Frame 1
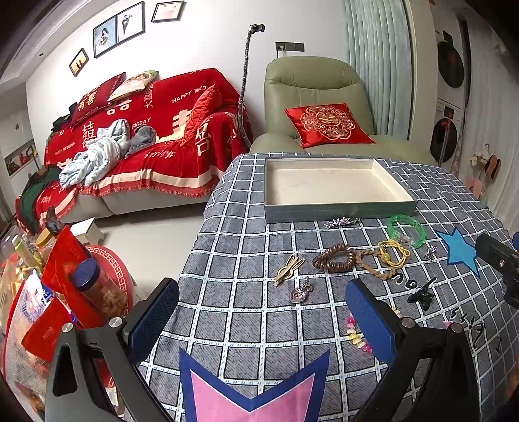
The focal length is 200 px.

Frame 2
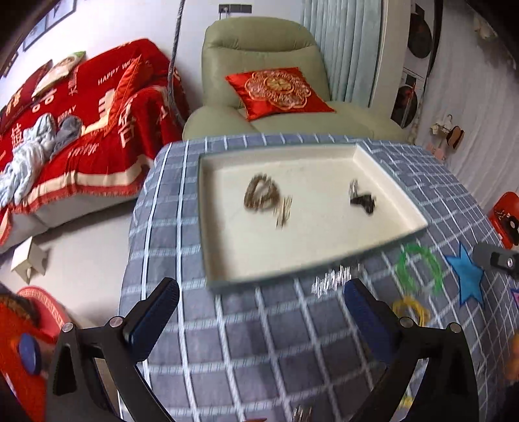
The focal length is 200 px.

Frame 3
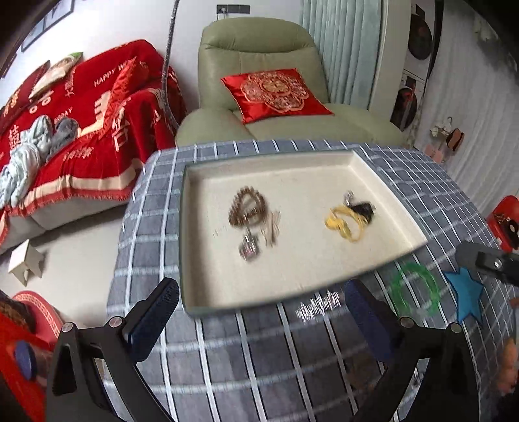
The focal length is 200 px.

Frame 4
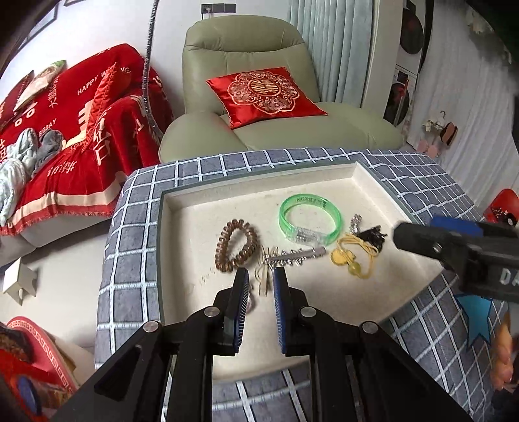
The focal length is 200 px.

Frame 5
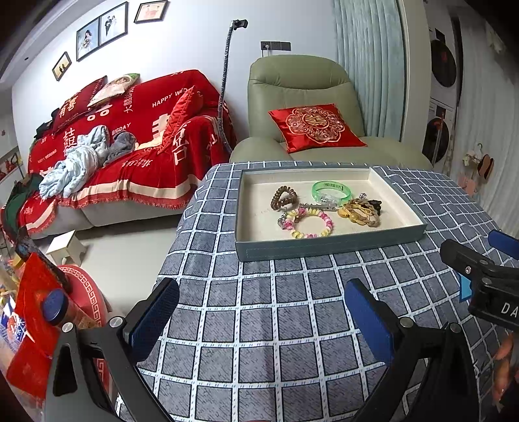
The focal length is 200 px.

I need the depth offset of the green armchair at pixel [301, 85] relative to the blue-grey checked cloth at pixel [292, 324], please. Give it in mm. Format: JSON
{"result_mm": 873}
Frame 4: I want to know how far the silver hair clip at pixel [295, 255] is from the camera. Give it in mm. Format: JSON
{"result_mm": 197}
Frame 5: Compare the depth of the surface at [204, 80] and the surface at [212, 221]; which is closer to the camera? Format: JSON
{"result": "surface at [212, 221]"}
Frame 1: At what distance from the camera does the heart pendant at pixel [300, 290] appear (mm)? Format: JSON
{"result_mm": 221}
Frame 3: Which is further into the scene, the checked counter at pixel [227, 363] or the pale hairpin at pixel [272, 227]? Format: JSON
{"result": "pale hairpin"}
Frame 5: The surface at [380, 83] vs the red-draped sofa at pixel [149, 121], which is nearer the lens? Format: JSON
{"result": "surface at [380, 83]"}
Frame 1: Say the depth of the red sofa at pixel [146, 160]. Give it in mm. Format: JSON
{"result_mm": 969}
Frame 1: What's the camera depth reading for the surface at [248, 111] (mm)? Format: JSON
{"result_mm": 1562}
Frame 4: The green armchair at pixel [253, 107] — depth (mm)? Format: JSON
{"result_mm": 671}
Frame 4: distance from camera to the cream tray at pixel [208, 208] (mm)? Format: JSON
{"result_mm": 245}
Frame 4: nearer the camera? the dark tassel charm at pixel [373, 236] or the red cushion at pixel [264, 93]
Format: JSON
{"result": "dark tassel charm"}
